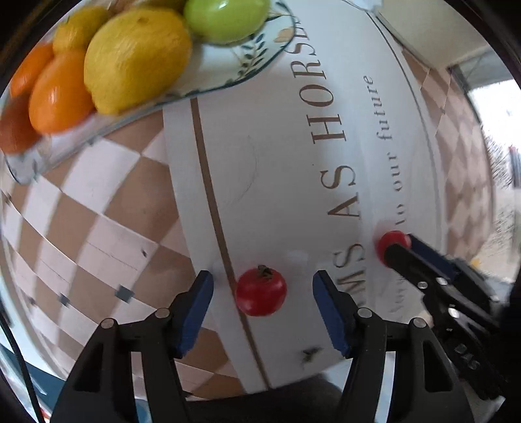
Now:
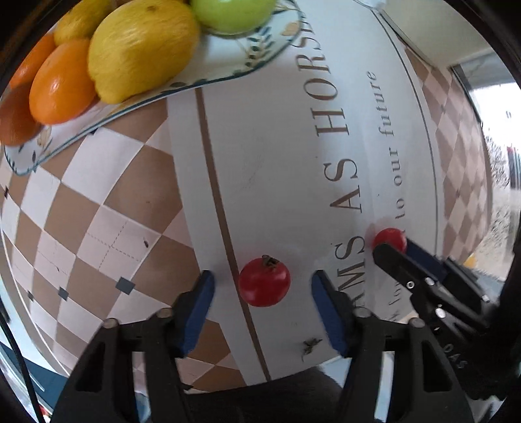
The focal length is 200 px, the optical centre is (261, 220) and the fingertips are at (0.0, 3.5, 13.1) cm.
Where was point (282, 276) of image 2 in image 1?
[278, 285]
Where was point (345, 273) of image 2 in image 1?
[345, 282]
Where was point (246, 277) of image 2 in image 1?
[242, 287]
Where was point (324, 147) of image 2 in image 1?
[320, 155]
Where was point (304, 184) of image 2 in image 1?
[299, 192]
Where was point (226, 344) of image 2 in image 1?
[225, 352]
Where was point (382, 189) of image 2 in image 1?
[381, 195]
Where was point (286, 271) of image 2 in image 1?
[282, 281]
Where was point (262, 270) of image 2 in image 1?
[258, 280]
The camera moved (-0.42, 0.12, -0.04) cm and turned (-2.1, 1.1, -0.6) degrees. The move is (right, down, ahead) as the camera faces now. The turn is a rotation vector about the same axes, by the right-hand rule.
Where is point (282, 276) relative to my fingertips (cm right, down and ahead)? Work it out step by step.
Match in image 1: (278, 285)
Lens distortion: small
With the camera's turn undone = (278, 285) rotated by (2.1, -1.1, 0.6) degrees = (273, 277)
Shift in x = 273 − 282 = -9 px, too small to triangulate
Depth by eye ≈ 11.3 cm
Right of the camera = (x − centre x) × depth / focal length = (282 − 261) × 11.3 / 200 = 1.2 cm
Down from the camera = (y − centre y) × depth / focal length = (276 − 220) × 11.3 / 200 = 3.2 cm
From the fingertips = (right, down, depth) − fingertips = (1.2, 3.2, 11.3) − (0.0, 3.5, 13.1) = (1.2, -0.3, -1.8) cm
Between the fingers? yes
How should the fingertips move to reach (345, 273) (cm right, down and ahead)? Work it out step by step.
Match in image 1: (345, 282)
Lens distortion: too large to triangulate
Depth by eye ≈ 13.8 cm
Right of the camera ≈ 6.4 cm
Down from the camera ≈ 4.0 cm
From the fingertips = (right, down, depth) − fingertips = (6.4, 4.0, 13.8) − (0.0, 3.5, 13.1) = (6.4, 0.5, 0.7) cm
Between the fingers? no
